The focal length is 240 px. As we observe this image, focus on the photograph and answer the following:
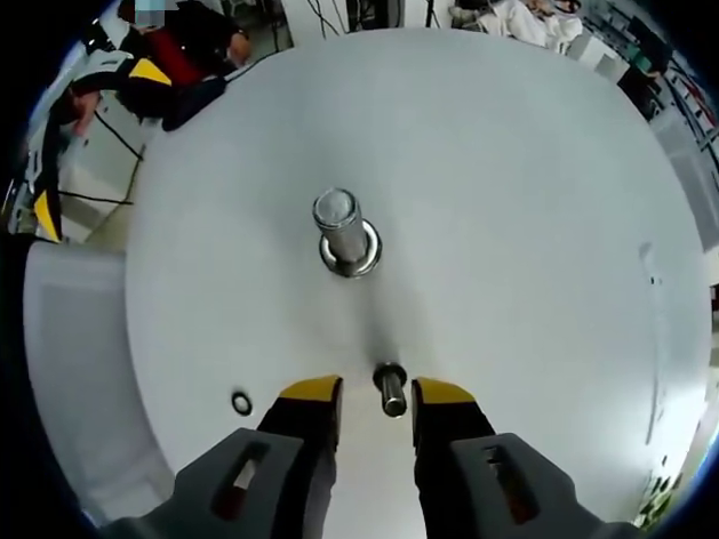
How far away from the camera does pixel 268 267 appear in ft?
0.534

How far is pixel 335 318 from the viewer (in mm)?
151

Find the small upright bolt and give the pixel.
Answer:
(391, 387)

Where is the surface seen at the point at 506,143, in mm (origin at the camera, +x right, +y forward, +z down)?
(134, 170, -117)

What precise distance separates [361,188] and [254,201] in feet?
0.284

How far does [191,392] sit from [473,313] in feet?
0.746

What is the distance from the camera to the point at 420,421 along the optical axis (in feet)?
0.234

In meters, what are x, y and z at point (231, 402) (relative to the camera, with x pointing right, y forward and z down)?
(-0.097, 0.143, 0.099)

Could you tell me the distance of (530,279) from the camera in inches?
5.63

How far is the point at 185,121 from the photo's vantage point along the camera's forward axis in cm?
22.2

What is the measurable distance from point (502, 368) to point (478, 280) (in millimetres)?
63

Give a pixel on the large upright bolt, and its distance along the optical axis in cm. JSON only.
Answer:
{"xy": [346, 233], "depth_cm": 10.0}

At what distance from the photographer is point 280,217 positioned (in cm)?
17.1

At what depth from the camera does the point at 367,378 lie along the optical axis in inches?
5.53

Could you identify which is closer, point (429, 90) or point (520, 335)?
point (520, 335)

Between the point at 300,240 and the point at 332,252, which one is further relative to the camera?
the point at 300,240

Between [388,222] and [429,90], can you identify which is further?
[429,90]

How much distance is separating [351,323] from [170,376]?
0.574 ft

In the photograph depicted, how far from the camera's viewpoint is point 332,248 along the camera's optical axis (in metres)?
0.125
